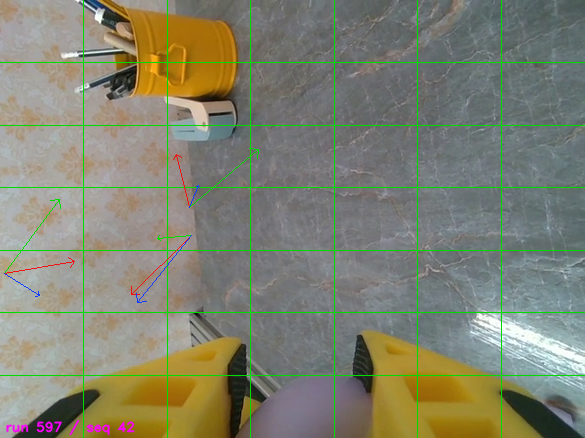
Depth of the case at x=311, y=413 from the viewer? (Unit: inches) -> 3.2 inches
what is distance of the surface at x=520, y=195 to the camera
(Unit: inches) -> 8.3 inches
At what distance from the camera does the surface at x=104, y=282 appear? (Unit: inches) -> 24.3 inches
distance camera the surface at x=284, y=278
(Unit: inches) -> 16.8 inches
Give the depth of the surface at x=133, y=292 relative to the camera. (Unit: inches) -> 25.7 inches
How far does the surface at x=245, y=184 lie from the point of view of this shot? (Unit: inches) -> 18.2 inches
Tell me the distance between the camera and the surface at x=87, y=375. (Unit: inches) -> 24.7 inches
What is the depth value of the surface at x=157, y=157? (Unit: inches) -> 24.9 inches
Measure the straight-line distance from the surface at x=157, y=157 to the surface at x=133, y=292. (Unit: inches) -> 9.9 inches
